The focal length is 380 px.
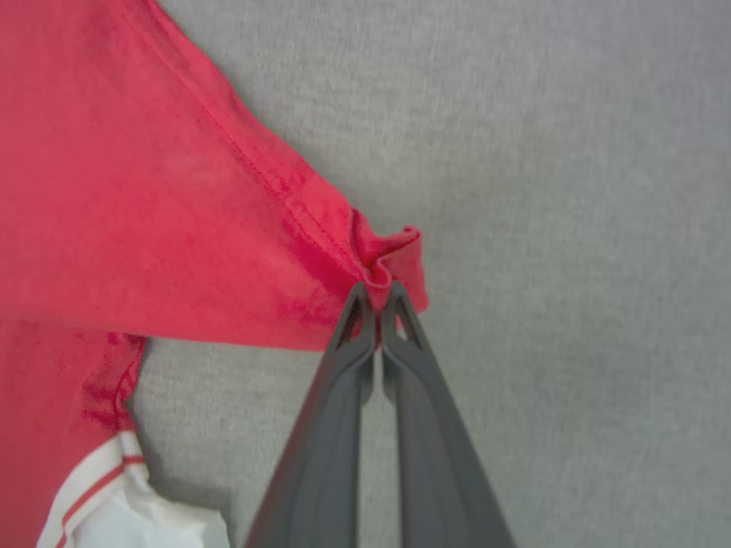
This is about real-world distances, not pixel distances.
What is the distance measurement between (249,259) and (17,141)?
108 mm

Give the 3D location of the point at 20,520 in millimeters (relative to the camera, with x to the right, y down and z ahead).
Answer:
(-144, 103, 147)

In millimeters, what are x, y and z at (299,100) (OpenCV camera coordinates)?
(-27, -71, 149)

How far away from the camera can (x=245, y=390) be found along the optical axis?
0.157 m

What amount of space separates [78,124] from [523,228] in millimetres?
186

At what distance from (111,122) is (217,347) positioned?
100 millimetres

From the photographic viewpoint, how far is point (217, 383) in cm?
15.7

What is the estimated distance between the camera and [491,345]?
0.156 meters

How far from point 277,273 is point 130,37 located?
4.38 inches

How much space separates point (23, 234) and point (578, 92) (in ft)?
0.773

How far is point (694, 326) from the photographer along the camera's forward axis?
156mm

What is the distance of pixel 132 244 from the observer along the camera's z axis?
146 millimetres

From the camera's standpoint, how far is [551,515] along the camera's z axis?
16.0cm

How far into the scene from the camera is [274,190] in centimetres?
14.3

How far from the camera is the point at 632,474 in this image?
158 millimetres

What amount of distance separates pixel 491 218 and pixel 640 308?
3.02 inches

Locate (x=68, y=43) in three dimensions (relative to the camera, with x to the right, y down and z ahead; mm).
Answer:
(-120, -93, 143)

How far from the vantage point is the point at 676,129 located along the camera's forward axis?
0.153m
